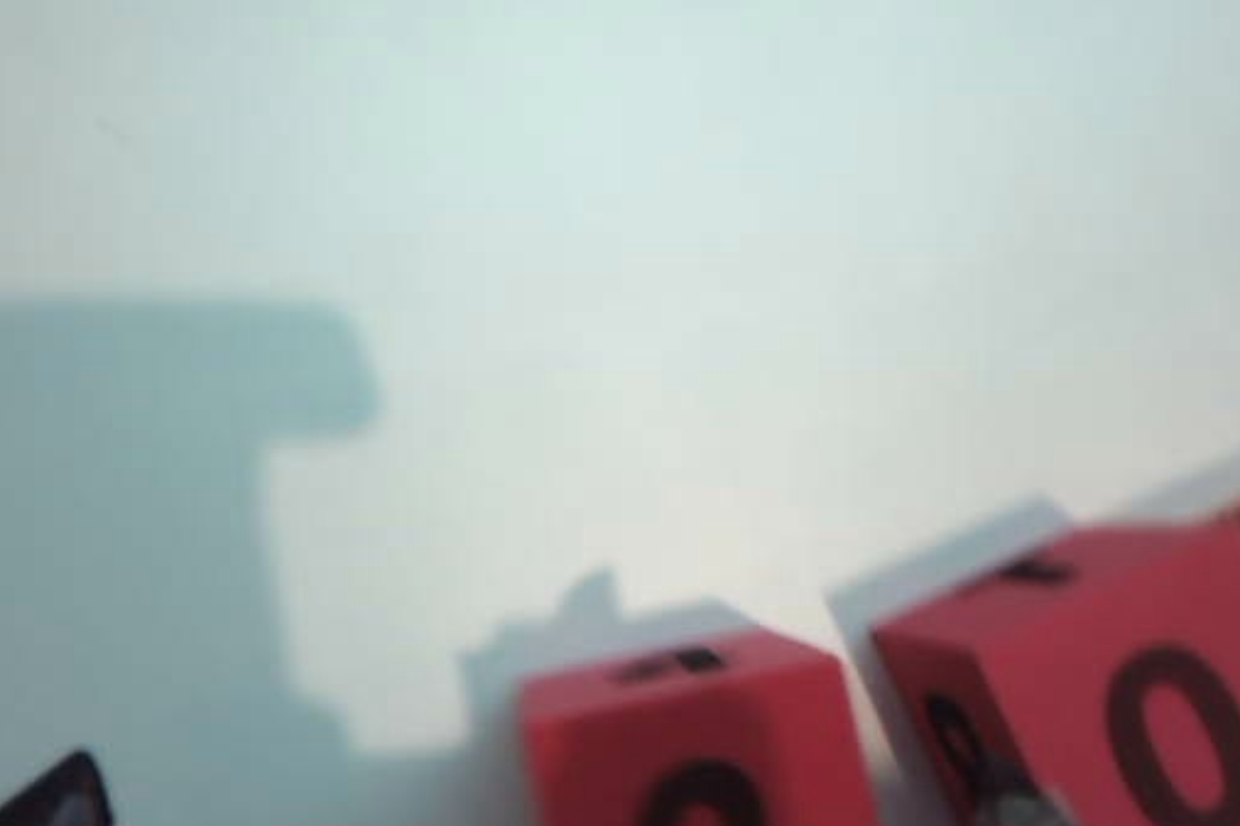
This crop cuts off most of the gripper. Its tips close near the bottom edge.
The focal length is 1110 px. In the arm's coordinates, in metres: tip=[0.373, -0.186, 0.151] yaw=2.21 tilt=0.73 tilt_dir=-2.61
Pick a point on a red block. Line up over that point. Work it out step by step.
Red block: pixel (697, 768)
Spot straight below the gripper: (527, 716)
Gap right in the picture: about 0.026 m
Gap up in the picture: about -0.007 m
Picture right, in the arm's axes = (cos(yaw), sin(yaw)) = (cos(2.21), sin(2.21)) = (-0.597, 0.803)
Picture up, in the arm's axes = (-sin(yaw), cos(yaw)) = (-0.803, -0.597)
Move = gap right * picture right + gap up * picture up = 0.026 * (-0.597, 0.803) + (-0.007) * (-0.803, -0.597) = (-0.010, 0.025) m
Goal = tip + move = (0.373, -0.186) + (-0.010, 0.025) = (0.363, -0.161) m
Length of the move = sqrt((-0.010)^2 + 0.025^2) = 0.027 m
Lined up before moving (within 0.02 m)? 0.027 >= 0.02, so no
